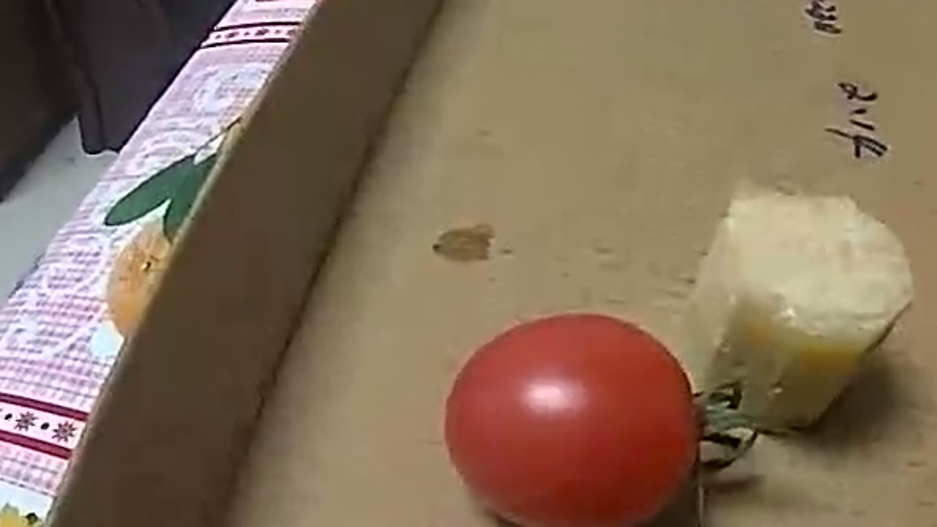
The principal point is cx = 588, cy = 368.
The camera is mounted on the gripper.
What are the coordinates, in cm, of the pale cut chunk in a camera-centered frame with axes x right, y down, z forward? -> (3.7, -0.6, 13.9)
